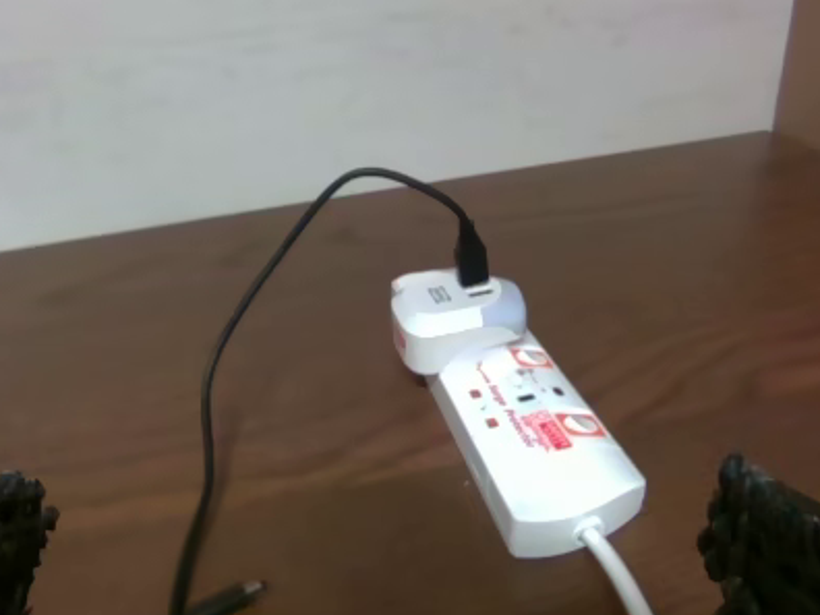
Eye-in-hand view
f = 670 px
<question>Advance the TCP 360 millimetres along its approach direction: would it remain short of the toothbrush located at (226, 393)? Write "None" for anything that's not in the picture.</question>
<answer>None</answer>
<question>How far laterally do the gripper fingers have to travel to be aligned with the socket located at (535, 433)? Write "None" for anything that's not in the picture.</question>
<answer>Right by 78 millimetres.</answer>
